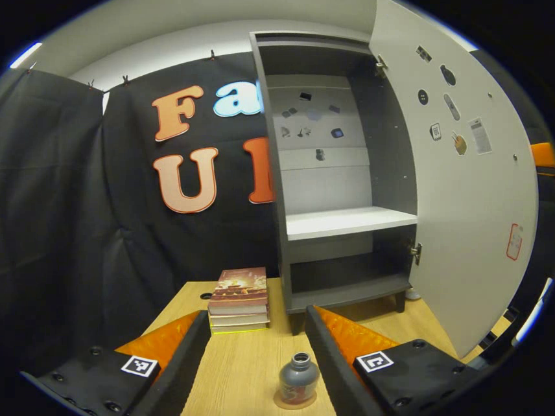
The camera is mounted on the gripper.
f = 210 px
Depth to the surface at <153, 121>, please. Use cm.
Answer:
~82.2 centimeters
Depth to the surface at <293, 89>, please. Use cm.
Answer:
~67.7 centimeters
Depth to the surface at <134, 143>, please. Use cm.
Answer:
~83.1 centimeters
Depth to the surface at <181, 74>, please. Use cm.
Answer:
~81.8 centimeters
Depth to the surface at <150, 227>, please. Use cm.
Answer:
~89.3 centimeters
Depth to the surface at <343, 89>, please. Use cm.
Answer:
~68.1 centimeters
